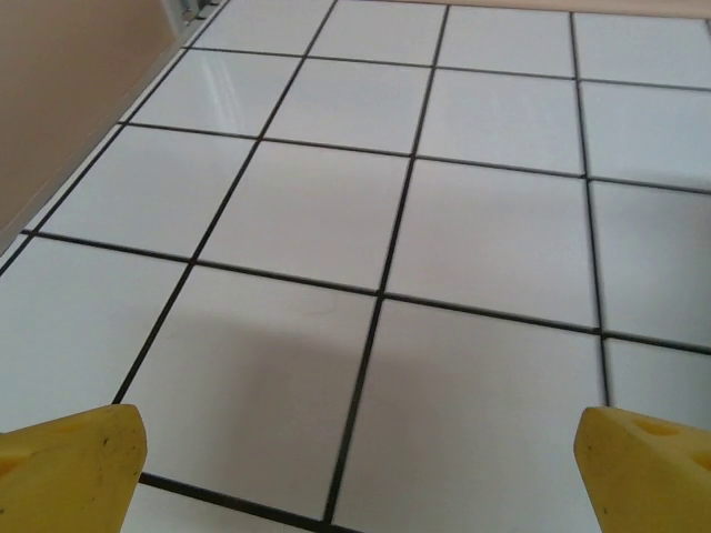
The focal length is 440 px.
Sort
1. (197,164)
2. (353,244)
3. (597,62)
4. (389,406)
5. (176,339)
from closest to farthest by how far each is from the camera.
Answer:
(389,406) < (176,339) < (353,244) < (197,164) < (597,62)

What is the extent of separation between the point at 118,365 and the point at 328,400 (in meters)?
0.096

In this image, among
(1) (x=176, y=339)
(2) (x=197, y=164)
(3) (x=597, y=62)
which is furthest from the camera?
(3) (x=597, y=62)

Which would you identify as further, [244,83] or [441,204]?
[244,83]

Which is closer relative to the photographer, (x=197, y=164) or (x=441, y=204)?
(x=441, y=204)

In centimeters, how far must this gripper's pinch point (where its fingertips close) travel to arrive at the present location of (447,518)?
8.7

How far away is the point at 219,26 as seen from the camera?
378 millimetres

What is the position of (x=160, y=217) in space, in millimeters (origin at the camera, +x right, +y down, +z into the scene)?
(-109, -29, 247)

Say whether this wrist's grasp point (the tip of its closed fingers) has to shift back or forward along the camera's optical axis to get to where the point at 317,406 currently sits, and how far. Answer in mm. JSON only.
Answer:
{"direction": "forward", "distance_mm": 86}

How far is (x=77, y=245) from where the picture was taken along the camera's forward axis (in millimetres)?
238

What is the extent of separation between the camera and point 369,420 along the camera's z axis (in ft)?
0.576

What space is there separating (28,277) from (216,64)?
208mm

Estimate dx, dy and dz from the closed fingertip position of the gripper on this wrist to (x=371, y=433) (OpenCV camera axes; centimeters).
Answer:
(0.6, 3.1, 7.9)

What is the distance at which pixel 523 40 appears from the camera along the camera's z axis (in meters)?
0.338

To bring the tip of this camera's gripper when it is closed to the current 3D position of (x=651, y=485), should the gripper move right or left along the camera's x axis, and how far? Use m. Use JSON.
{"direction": "right", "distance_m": 0.048}

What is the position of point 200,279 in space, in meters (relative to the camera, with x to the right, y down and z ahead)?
(-0.077, 0.005, 0.221)

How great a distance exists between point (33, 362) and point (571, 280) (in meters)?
0.253

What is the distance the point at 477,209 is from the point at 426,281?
56 millimetres

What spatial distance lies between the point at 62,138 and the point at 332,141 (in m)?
0.195

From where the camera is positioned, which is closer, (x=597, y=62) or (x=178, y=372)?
(x=178, y=372)

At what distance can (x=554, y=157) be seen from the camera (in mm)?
259

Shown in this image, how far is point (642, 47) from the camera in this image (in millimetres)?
324

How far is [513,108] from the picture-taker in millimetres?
289

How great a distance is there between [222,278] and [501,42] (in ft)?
0.920

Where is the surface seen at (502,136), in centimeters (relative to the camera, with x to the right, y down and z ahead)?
(9.3, -8.3, 27.3)

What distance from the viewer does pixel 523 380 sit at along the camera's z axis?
182 millimetres

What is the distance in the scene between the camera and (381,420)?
0.175 m
